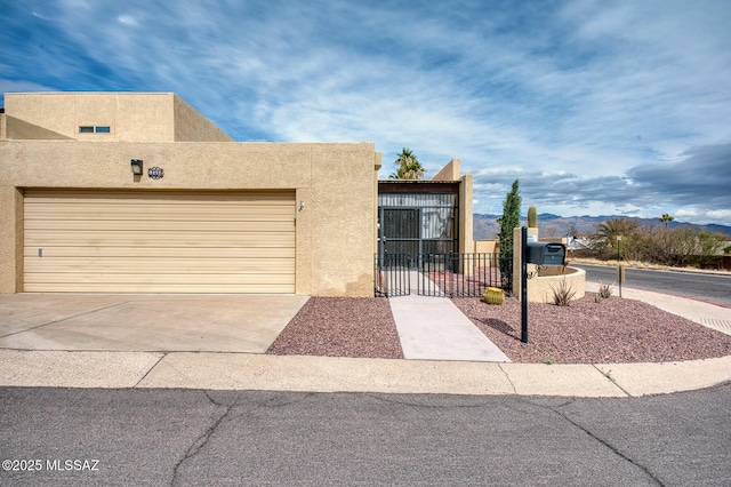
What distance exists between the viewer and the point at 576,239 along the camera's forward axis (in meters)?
35.8

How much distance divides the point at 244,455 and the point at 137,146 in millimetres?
8742

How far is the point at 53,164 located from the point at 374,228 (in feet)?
26.0

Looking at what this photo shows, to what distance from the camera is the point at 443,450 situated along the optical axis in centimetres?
314

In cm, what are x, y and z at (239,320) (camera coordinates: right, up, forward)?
(-233, -143, 707)

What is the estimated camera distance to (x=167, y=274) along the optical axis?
964 centimetres

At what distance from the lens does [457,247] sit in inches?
600

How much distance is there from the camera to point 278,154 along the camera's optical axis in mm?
9352

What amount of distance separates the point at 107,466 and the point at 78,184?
8.71 m

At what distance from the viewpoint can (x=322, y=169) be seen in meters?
9.39

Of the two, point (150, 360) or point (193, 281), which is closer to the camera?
point (150, 360)

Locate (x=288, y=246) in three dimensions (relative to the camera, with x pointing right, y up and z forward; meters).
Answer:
(-1.94, -0.07, 9.62)

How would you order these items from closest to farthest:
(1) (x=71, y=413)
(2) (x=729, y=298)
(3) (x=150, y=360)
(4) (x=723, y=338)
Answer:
1. (1) (x=71, y=413)
2. (3) (x=150, y=360)
3. (4) (x=723, y=338)
4. (2) (x=729, y=298)

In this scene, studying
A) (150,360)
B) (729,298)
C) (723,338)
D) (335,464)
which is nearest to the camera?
(335,464)

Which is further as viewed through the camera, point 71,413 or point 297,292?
point 297,292

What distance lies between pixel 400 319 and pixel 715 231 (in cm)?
2996

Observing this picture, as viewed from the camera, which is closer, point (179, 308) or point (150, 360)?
point (150, 360)

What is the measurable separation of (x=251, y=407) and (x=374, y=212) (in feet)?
21.6

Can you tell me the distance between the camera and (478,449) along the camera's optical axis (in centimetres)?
317

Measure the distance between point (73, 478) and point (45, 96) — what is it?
1691 centimetres

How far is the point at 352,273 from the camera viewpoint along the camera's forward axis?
31.3ft

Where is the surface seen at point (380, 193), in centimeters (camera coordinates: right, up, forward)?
(62, 198, 1525)

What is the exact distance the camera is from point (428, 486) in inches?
107
